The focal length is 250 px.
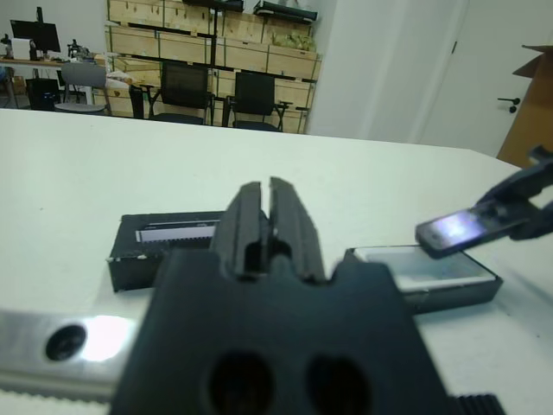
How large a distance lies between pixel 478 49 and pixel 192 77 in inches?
98.86

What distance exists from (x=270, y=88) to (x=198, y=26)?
0.98m

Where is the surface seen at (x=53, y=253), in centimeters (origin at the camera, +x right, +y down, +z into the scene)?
(-14.7, 3.2, 17.9)

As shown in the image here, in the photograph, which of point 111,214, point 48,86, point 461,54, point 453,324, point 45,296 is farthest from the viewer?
point 48,86

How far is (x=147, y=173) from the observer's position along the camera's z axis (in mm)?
327

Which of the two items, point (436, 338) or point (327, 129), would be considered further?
point (327, 129)

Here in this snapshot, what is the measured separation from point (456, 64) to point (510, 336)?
10.053 ft

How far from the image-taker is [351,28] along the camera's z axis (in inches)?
91.84

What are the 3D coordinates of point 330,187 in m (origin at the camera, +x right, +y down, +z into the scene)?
(0.099, -0.031, 0.364)

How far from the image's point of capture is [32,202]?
234mm

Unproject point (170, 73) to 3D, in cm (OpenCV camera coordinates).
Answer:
(-83.7, -125.3, 235.1)

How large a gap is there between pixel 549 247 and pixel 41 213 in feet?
1.75

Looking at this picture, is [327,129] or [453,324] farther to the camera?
[327,129]

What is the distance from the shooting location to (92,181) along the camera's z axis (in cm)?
28.9

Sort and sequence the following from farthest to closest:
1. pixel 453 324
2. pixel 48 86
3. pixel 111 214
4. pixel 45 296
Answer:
pixel 48 86
pixel 111 214
pixel 453 324
pixel 45 296

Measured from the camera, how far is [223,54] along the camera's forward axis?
101.08 inches

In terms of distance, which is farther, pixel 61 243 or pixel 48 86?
pixel 48 86

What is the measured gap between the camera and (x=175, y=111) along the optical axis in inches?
99.88

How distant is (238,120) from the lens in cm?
256.3

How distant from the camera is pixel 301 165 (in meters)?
0.44

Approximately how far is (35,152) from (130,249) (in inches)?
12.40

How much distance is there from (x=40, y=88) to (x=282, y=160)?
372.8 centimetres

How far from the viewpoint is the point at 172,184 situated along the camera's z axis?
308 millimetres
